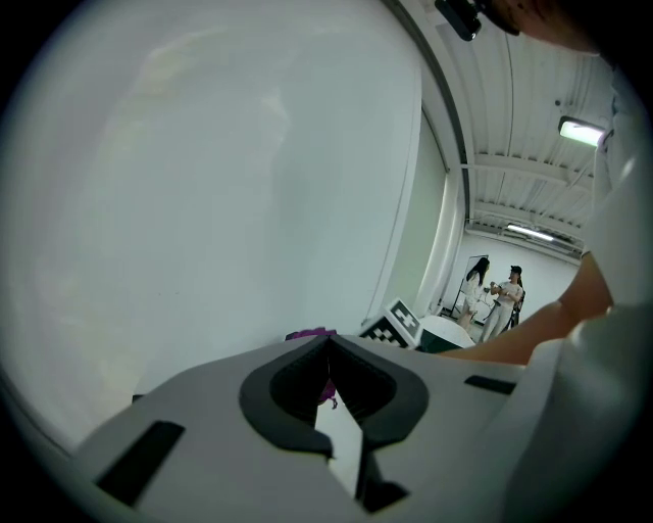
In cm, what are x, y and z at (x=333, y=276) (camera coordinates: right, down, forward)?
(1.7, 4.3, 43.0)

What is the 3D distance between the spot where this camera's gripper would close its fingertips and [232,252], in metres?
0.233

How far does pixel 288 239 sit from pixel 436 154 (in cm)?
206.2

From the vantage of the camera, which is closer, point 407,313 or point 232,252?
point 407,313

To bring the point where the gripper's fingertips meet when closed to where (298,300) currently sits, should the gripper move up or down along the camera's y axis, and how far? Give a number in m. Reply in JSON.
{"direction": "down", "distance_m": 0.045}

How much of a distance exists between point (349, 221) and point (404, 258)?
1093 mm

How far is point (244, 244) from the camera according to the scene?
25.7 cm

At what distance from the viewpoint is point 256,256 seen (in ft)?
0.912

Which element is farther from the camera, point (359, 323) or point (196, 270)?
point (359, 323)

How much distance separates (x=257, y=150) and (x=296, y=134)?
91 mm

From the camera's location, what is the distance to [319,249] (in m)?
0.373

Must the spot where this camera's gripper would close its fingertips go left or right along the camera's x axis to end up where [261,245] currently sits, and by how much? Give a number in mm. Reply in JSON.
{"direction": "left", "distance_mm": 132}

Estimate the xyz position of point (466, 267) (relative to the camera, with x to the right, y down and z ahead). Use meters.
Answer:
(3.956, 0.172, 3.485)

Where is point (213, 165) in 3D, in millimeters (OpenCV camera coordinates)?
(-179, -151, 188)

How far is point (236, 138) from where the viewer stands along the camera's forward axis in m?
0.193

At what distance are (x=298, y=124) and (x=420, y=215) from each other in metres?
1.454

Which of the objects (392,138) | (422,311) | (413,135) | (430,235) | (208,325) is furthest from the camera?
(422,311)

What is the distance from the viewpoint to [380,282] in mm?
627

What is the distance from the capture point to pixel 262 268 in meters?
0.292

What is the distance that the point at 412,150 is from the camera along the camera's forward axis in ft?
1.823

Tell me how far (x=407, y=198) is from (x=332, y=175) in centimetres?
44.6

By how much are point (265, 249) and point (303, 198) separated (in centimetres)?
13.1

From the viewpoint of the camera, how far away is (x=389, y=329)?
7.04 inches

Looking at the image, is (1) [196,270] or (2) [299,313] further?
(2) [299,313]

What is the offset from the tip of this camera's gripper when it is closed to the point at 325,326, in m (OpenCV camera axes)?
(-0.012, 0.155, 0.359)

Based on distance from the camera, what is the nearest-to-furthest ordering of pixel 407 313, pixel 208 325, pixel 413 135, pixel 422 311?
pixel 407 313 → pixel 208 325 → pixel 413 135 → pixel 422 311

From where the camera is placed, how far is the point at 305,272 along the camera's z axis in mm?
363
